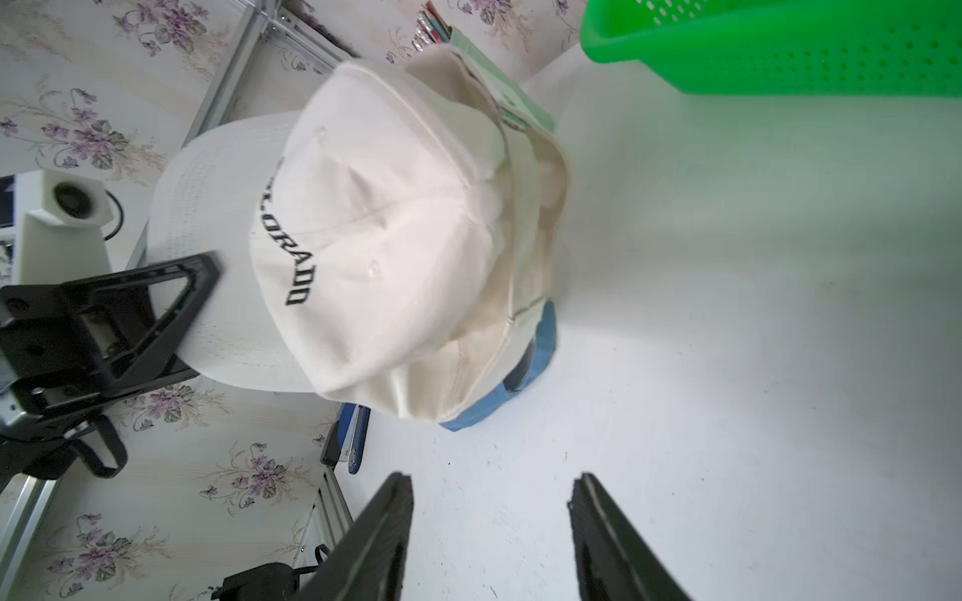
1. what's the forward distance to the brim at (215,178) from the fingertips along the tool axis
~164 millimetres
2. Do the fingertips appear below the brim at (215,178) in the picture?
yes
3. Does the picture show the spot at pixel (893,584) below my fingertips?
yes
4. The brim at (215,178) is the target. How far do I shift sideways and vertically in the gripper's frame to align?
left by 176 millimetres, up by 55 millimetres
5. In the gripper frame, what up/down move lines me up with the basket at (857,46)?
up by 115 millimetres
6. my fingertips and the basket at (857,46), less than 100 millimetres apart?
no
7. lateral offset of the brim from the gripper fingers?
left by 176 millimetres
